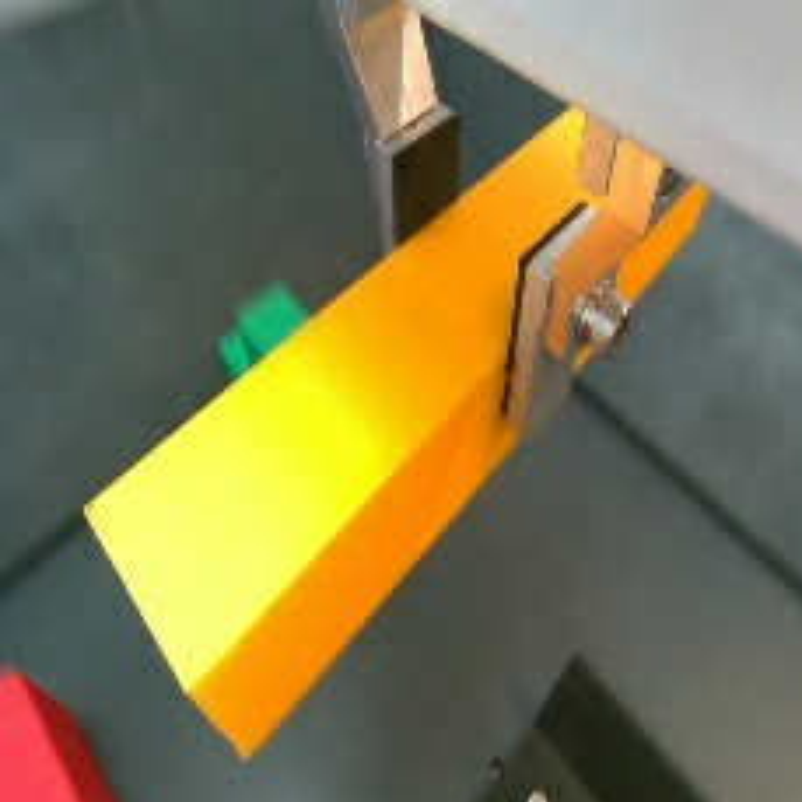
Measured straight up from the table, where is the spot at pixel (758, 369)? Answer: 58 mm.
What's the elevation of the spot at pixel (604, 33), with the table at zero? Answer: 293 mm.
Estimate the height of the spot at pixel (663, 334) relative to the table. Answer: 46 mm.
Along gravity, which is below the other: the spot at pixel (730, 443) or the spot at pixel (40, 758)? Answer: The spot at pixel (730, 443).
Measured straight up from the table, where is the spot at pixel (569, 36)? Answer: 293 mm.
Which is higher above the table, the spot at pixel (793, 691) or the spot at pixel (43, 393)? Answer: The spot at pixel (43, 393).
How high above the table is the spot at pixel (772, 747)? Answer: 0 mm.
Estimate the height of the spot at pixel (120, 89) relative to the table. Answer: 136 mm.
